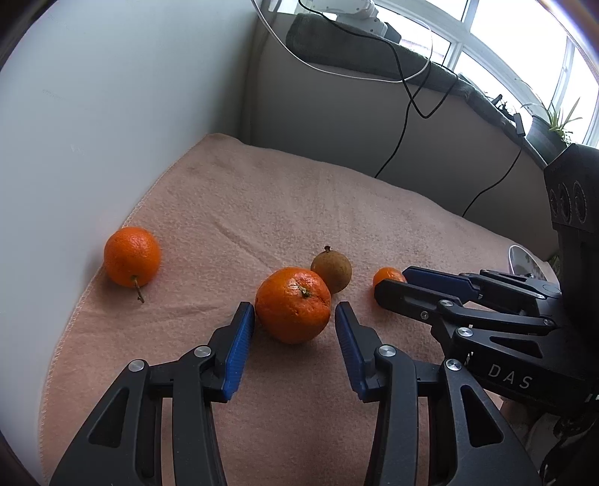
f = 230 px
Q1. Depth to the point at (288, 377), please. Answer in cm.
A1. 10.9 cm

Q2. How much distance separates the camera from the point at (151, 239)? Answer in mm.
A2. 117 mm

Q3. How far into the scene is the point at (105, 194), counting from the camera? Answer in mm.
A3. 104 mm

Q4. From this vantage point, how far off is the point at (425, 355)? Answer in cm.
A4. 13.2 cm

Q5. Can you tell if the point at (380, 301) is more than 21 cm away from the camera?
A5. no

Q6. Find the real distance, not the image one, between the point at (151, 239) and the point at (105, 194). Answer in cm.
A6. 4.6 cm

